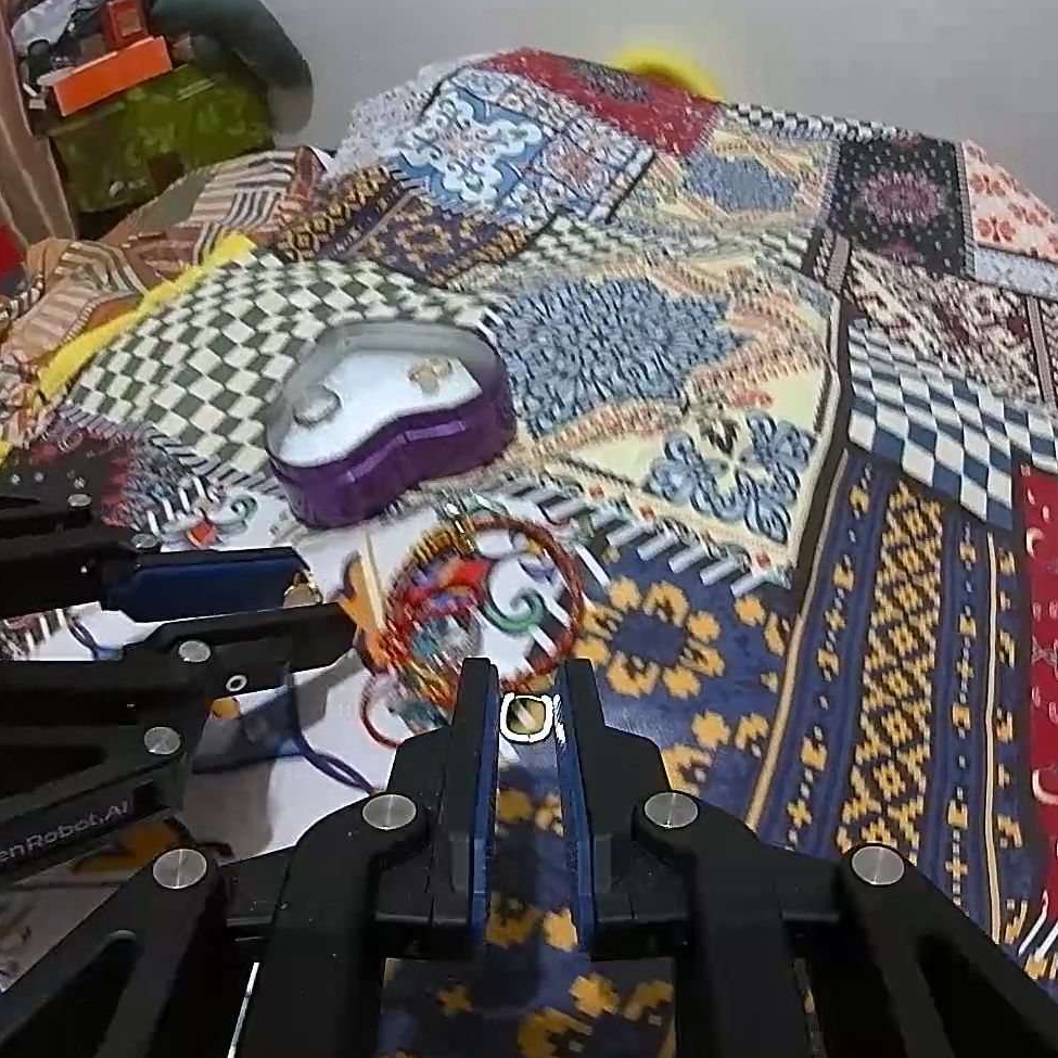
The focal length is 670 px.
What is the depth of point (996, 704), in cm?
16.5
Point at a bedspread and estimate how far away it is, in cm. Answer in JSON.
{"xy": [815, 365], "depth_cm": 25.5}
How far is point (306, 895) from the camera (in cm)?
6.3
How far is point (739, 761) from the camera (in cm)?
14.9
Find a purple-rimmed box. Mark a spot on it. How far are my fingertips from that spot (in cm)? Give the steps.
Where the fingertips would meet: pixel (518, 701), depth ~ 12.9 cm
Purple-rimmed box: pixel (411, 438), depth ~ 25.2 cm
Forward = object depth - fingertip depth = 25.2 - 12.9 = 12.3 cm
Right of the fingertips ~ -3.9 cm
Down from the fingertips ~ -6.6 cm
Total distance = sqrt(forward**2 + right**2 + down**2) = sqrt(12.3**2 + (-3.9)**2 + (-6.6)**2) = 14.5 cm
